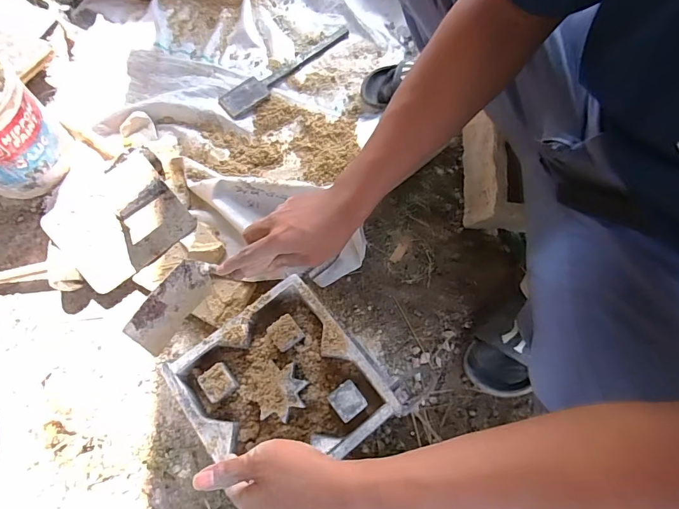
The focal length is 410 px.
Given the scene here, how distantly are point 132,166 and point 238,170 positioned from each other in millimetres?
191

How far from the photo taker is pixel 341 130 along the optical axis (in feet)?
2.694

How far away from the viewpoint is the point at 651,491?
26.4cm

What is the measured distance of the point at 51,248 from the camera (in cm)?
65.9

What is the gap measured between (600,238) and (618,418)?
0.212 m

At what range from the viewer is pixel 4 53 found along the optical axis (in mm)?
773

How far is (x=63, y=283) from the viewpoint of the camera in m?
0.652

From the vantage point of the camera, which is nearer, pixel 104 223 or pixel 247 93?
pixel 104 223

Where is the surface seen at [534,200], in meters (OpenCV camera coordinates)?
(0.246, -0.069, 0.543)

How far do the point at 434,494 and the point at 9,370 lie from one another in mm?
707

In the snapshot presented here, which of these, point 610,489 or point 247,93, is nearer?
point 610,489

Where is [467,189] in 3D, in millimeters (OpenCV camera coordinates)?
(214, -109, 712)

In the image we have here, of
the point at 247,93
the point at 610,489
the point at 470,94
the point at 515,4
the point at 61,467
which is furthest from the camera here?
the point at 247,93

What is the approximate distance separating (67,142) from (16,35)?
11.28 inches

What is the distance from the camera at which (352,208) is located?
0.439 metres

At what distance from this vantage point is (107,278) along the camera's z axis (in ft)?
2.208

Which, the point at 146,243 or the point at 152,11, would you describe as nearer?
the point at 146,243

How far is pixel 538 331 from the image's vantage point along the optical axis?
439 millimetres

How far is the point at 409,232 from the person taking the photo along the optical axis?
74.4cm

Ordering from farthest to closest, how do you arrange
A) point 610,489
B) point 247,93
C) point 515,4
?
1. point 247,93
2. point 515,4
3. point 610,489

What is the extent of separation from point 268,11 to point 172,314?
780mm

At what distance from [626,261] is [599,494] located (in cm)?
24.0

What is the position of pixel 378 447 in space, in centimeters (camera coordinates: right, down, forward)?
(5.7, 29.4, 62.8)
